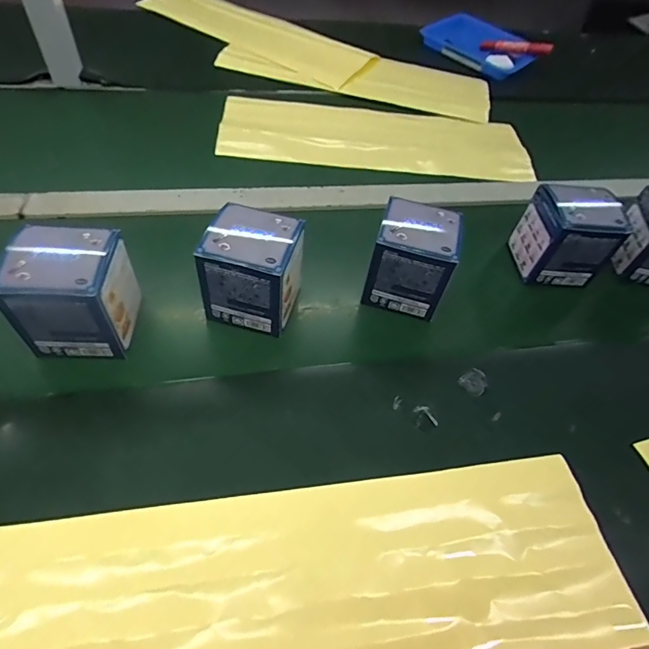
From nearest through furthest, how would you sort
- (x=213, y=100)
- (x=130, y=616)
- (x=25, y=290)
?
(x=130, y=616) < (x=25, y=290) < (x=213, y=100)

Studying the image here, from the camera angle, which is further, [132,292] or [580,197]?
[580,197]

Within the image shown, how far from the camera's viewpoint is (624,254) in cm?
55.8

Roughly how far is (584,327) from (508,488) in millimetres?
283

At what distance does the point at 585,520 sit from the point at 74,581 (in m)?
0.392

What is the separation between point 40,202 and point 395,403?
1.582ft

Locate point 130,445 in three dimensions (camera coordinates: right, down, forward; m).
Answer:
(-0.177, 0.111, 0.394)

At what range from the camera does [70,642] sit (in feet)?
0.895

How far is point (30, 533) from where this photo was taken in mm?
309

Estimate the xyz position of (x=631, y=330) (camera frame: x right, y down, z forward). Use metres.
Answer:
(0.389, 0.007, 0.546)

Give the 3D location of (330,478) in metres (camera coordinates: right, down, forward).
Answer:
(0.005, 0.146, 0.409)

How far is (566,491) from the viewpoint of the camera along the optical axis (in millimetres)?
372

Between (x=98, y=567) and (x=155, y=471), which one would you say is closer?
(x=98, y=567)

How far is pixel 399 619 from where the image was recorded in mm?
310

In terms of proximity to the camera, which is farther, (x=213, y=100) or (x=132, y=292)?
(x=213, y=100)

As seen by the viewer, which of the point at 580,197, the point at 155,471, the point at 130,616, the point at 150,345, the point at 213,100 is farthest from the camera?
the point at 213,100

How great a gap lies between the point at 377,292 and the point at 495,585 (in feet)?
0.924

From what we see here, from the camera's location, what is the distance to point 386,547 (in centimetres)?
33.7

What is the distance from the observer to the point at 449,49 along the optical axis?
86.9 cm

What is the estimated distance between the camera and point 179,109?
2.399 ft

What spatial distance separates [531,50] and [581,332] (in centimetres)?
64.2

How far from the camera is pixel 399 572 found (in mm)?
327

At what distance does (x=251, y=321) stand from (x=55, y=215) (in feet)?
0.944
